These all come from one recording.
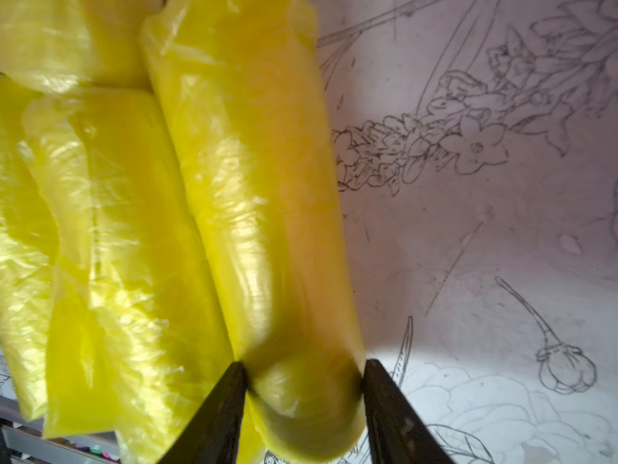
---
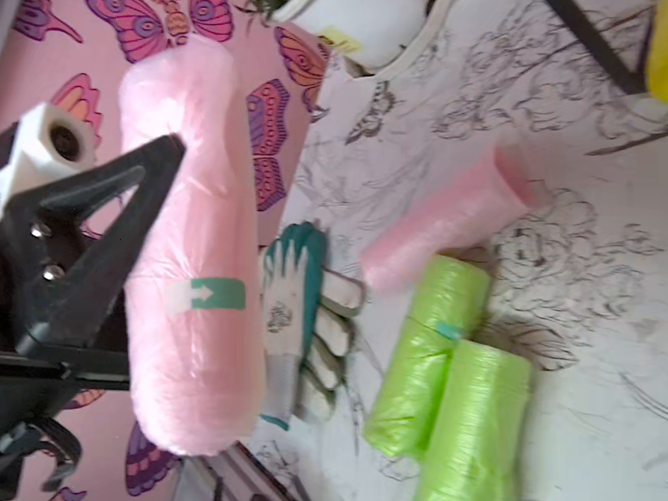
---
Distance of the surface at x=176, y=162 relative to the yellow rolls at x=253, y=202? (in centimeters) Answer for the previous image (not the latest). 3.8 centimeters
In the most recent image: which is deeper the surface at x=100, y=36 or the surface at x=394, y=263 the surface at x=100, y=36
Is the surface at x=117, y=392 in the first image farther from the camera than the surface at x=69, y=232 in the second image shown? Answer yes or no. no
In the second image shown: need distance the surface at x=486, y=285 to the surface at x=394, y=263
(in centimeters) 7.8 centimeters
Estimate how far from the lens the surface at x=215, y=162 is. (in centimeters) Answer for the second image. 16.6 centimeters
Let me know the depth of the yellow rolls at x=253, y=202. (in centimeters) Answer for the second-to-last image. 7.6 centimeters
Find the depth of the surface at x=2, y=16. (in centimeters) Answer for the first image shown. 8.3 centimeters
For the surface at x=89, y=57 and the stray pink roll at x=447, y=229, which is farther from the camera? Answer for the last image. the surface at x=89, y=57
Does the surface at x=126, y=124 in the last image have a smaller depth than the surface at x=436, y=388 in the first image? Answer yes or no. no
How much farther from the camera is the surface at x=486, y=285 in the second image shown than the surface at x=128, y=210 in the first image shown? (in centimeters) 27.5 centimeters
